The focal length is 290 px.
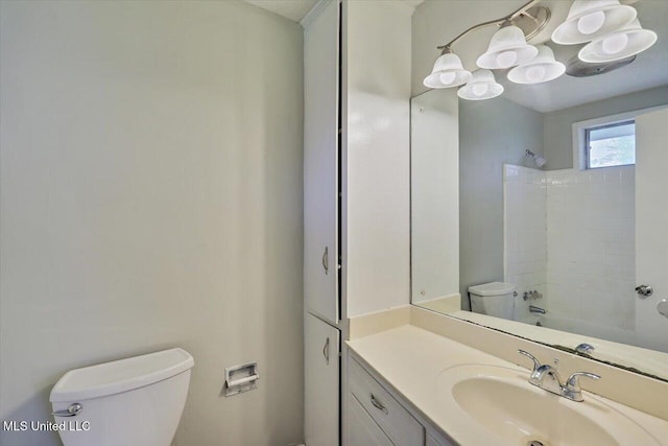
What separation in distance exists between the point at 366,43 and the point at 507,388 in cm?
152

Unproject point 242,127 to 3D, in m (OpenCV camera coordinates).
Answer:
(-0.48, -0.50, 1.53)

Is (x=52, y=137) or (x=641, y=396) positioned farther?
(x=52, y=137)

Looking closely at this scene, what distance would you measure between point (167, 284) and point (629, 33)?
192 cm

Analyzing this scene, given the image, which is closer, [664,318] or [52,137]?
[664,318]

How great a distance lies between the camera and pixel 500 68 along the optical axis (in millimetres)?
1168

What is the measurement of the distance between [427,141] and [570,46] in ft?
2.13

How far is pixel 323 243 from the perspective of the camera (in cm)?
147

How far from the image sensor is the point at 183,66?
1380mm

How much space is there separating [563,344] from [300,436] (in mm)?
1463

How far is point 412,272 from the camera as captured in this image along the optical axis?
1550 millimetres

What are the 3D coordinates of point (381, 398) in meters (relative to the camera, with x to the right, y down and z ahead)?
(0.17, 0.62, 1.04)

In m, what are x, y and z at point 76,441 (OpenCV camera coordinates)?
(-0.90, 0.76, 1.02)

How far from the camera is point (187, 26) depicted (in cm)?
138

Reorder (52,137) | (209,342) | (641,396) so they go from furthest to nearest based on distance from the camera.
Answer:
1. (209,342)
2. (52,137)
3. (641,396)

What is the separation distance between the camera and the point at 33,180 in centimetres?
111

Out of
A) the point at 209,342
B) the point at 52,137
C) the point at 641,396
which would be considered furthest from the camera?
the point at 209,342

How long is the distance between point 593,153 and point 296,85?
142cm

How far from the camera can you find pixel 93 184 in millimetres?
1208

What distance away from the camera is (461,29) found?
1.34 metres

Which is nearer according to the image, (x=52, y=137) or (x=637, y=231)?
(x=637, y=231)

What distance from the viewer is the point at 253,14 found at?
5.08 feet

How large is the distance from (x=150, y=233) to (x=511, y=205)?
1.61 m
